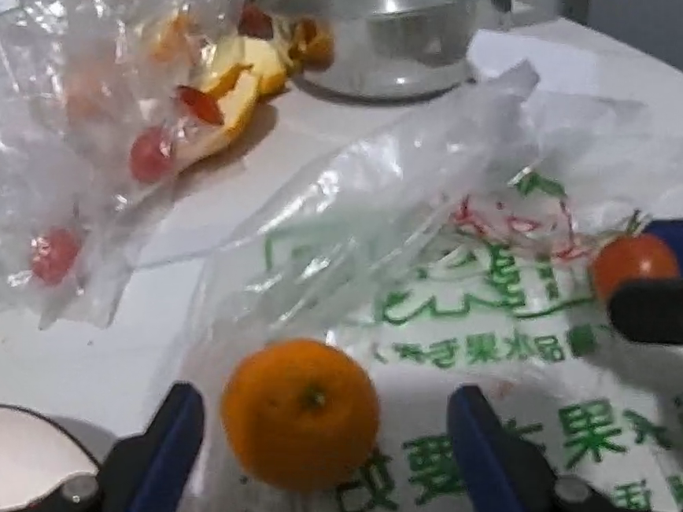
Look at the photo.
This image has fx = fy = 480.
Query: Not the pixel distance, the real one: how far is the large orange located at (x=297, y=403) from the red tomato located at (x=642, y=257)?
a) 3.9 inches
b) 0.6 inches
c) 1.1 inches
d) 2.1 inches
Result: a) 3.9 inches
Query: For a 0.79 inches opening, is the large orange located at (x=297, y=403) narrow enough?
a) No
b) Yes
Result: a) No
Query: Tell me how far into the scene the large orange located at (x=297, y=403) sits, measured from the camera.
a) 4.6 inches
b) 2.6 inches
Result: a) 4.6 inches
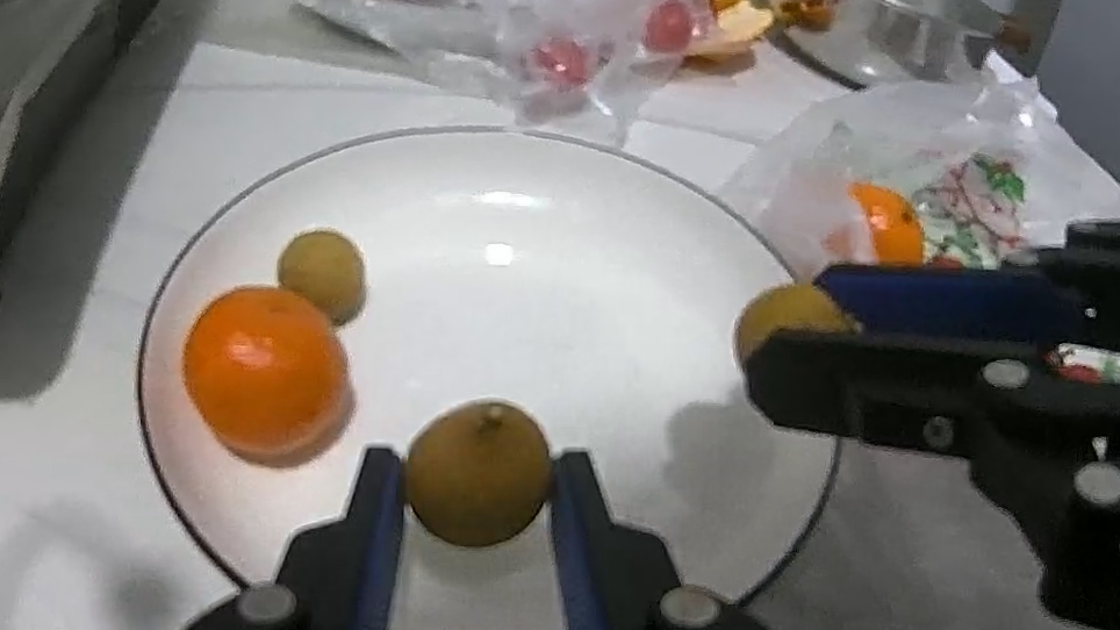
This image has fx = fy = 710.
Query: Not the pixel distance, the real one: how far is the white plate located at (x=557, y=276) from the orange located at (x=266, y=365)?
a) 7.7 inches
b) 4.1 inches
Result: b) 4.1 inches
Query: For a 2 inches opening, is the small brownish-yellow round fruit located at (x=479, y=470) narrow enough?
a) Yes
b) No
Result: a) Yes
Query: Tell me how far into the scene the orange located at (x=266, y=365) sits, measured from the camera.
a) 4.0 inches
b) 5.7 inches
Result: b) 5.7 inches
